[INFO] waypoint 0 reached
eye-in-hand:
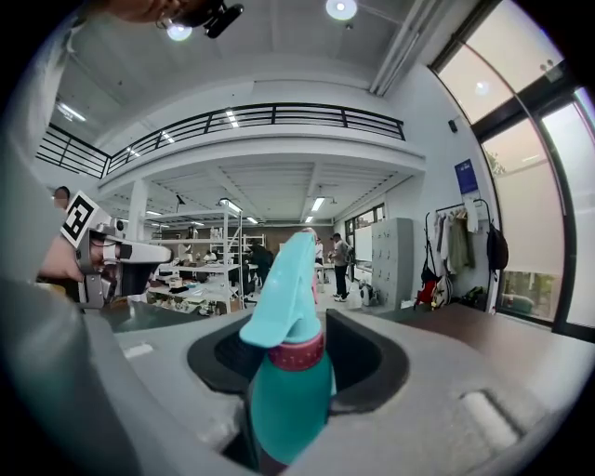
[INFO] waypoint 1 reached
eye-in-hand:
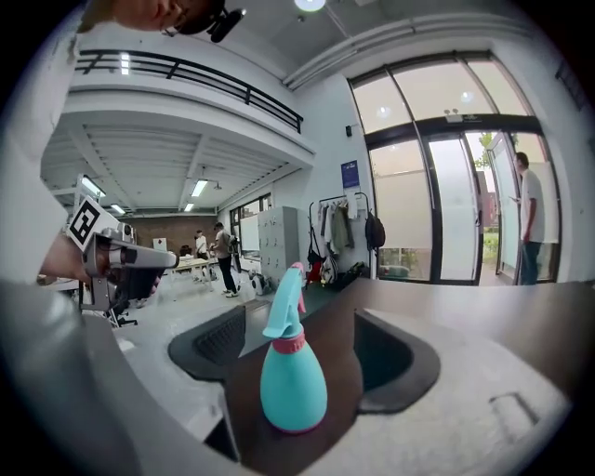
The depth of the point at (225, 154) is 2.2 m.
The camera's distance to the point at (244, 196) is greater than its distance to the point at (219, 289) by 1.4 m.
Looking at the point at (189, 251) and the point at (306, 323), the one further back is the point at (189, 251).
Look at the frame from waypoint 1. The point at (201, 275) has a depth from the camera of 3.7 m.
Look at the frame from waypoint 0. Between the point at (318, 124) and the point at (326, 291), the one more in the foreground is the point at (318, 124).
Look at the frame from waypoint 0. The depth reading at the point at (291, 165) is 2.5 m.
